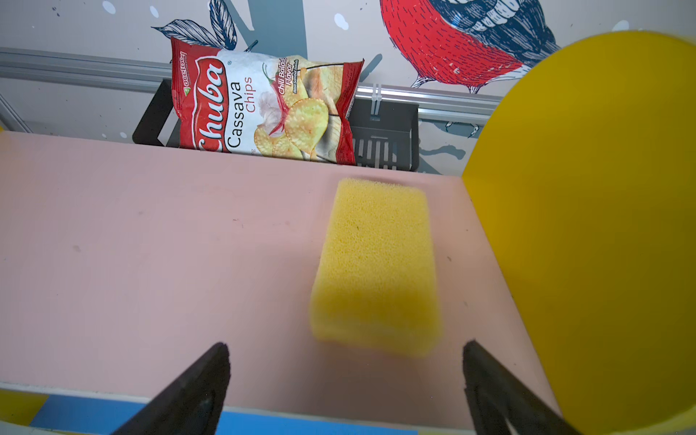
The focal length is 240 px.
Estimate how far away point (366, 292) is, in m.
0.133
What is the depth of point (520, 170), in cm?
17.0
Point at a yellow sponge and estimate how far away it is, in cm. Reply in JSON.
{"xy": [373, 302], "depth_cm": 13.0}
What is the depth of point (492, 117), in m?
0.208
